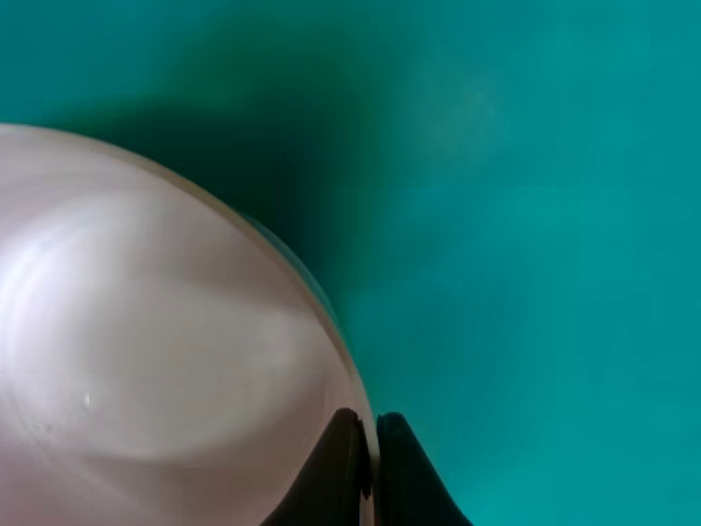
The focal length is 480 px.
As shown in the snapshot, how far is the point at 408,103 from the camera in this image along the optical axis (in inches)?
4.47

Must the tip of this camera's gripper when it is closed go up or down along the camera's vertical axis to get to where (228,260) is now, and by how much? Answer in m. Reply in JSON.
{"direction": "up", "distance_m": 0.035}

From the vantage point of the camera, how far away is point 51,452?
12.8 centimetres

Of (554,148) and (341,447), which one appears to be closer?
(341,447)

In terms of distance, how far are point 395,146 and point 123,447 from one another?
107 mm

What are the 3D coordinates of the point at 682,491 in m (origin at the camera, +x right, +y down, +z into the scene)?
(0.105, 0.072, 0.143)

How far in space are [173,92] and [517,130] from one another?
0.273 ft

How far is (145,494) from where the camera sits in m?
0.131

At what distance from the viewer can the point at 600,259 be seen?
124 millimetres

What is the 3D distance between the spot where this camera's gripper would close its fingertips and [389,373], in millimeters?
38

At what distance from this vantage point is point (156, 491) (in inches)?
5.16

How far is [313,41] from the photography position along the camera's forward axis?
0.361ft

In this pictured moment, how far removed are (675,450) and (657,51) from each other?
4.54 inches

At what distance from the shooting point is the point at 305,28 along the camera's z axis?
0.359ft

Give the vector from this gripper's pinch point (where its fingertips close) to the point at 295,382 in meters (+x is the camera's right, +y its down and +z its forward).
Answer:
(-0.017, -0.003, 0.030)

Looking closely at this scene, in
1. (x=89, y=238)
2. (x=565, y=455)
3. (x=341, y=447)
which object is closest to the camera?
(x=341, y=447)

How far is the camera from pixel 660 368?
13.2 cm

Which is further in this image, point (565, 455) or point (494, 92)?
point (565, 455)

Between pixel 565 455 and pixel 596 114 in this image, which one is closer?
pixel 596 114

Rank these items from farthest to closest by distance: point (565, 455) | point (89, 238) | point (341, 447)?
point (565, 455)
point (89, 238)
point (341, 447)

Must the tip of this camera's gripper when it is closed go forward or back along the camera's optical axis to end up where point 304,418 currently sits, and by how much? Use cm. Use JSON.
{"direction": "forward", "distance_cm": 3.2}

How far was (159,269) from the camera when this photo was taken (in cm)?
11.6

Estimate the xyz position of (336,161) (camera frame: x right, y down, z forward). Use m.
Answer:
(-0.003, -0.025, 0.117)

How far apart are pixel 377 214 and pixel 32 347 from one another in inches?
3.63

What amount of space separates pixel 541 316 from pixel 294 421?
0.073m

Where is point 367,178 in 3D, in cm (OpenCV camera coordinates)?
(0.4, -2.1, 11.8)

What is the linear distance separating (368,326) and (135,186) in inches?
2.62
